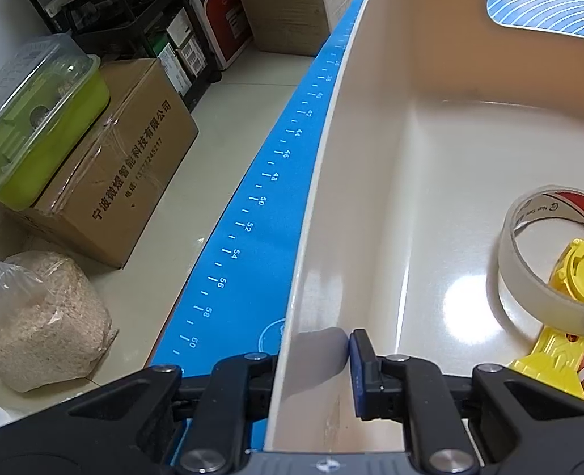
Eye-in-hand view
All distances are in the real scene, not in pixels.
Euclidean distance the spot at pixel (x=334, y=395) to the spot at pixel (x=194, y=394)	6.0 centimetres
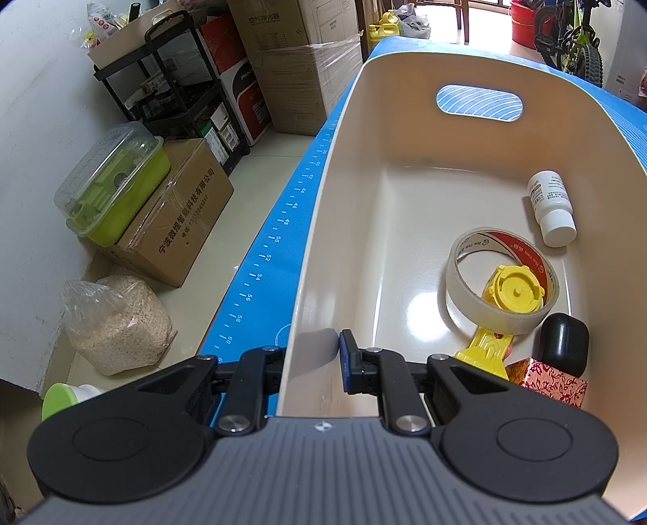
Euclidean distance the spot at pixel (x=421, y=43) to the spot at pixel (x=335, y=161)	50.3 centimetres
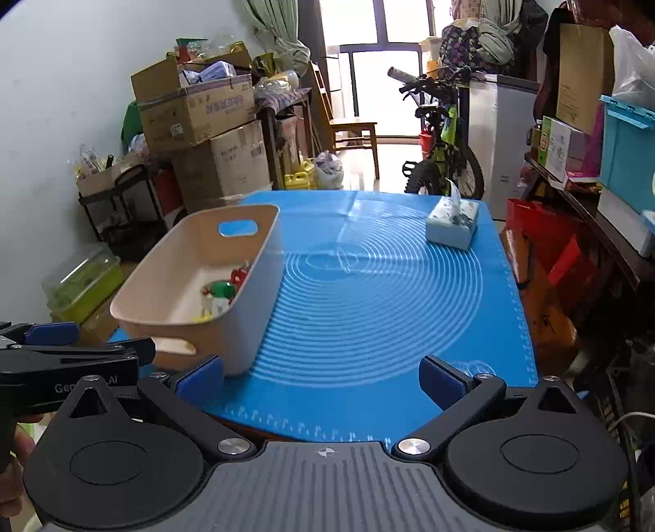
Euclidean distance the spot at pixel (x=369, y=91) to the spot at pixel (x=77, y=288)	311.4 centimetres
